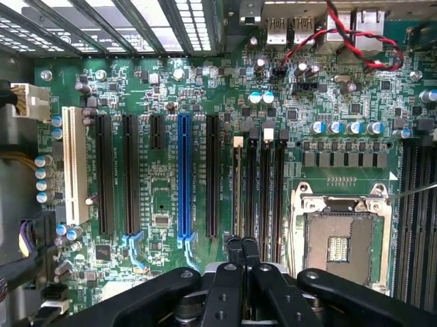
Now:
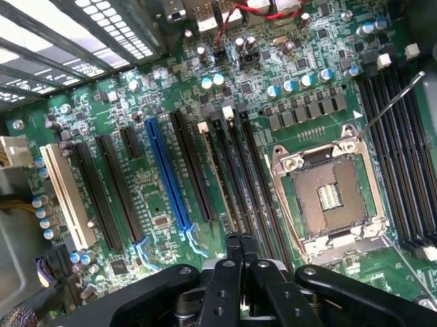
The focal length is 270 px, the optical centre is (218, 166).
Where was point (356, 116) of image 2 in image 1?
[390, 178]
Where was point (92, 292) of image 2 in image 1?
[67, 269]
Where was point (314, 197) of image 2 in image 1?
[323, 244]
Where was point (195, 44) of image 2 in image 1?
[255, 54]
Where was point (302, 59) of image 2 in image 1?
[357, 104]
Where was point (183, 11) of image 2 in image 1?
[258, 18]
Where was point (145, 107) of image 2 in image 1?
[183, 100]
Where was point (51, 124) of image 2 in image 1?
[82, 86]
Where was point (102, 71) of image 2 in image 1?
[152, 49]
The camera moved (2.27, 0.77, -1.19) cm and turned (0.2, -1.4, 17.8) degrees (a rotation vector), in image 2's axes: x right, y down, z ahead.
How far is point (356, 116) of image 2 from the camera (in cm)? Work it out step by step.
In image 1: (390, 178)
Lens distortion: small
Without the rotation = (390, 178) rotated by (-0.2, 1.4, -17.8) degrees = (395, 124)
Parallax in x = 395 − 356 = 39 px
Pixels from centre = 395 − 218 = 177 px
Depth = (focal length × move right − pixels from centre × move ahead) ÷ parallax = (270 × 2.27 − 177 × (-1.19)) ÷ 39 = (612.9 − (-210.63)) ÷ 39 = 823.53 ÷ 39 = 21.1 cm
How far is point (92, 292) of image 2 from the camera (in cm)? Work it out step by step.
In image 1: (67, 269)
Lens distortion: small
Without the rotation = (67, 269) rotated by (-0.2, 1.4, -17.8) degrees = (113, 309)
Parallax in x = 113 − 92 = 21 px
Pixels from centre = 113 − 218 = -105 px
Depth = (focal length × move right − pixels from centre × move ahead) ÷ parallax = (270 × 2.27 − (-105) × (-1.19)) ÷ 21 = (612.9 − 124.95) ÷ 21 = 487.95 ÷ 21 = 23.2 cm
